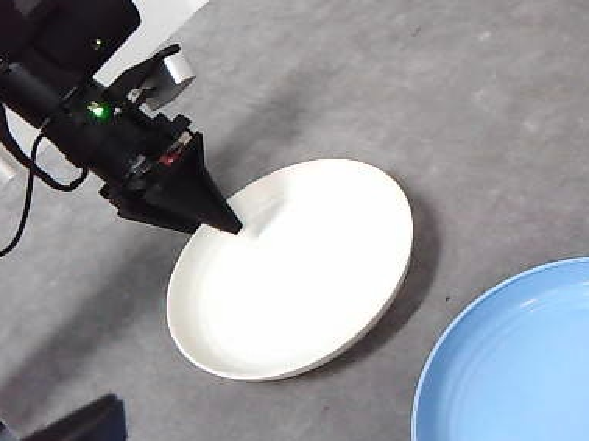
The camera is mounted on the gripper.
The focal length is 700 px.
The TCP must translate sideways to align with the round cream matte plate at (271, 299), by 84 mm left.
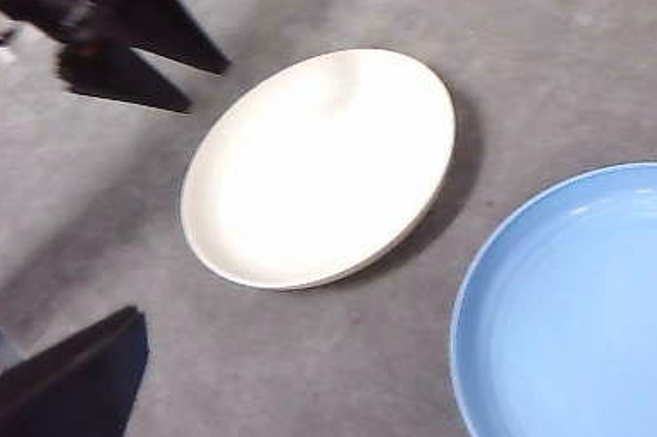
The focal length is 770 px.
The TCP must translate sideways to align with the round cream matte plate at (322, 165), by 76 mm left.
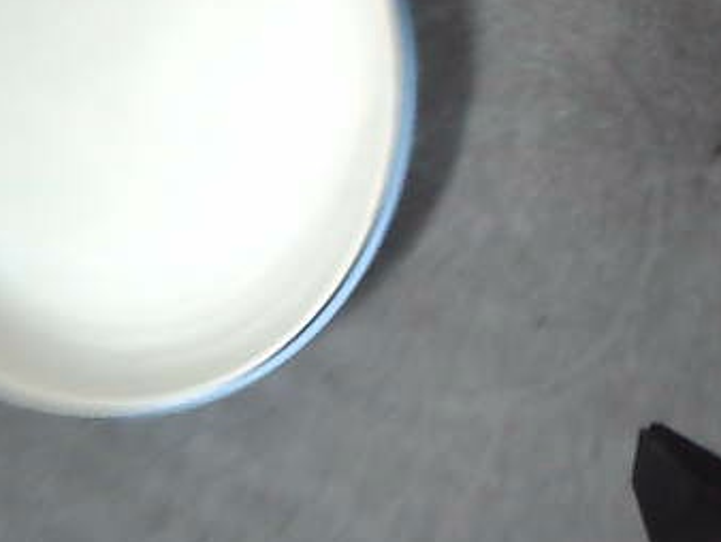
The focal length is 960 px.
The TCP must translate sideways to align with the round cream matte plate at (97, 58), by 60 mm left.
